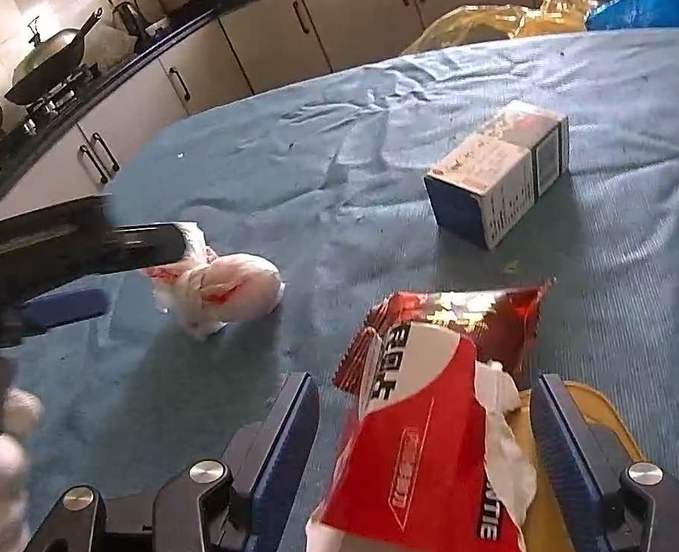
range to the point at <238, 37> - 152 centimeters
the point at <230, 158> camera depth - 41 centimeters
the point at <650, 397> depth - 13 centimeters
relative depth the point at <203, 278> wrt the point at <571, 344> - 6 centimeters
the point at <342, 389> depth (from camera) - 17 centimeters
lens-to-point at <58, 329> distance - 33 centimeters
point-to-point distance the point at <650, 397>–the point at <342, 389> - 11 centimeters
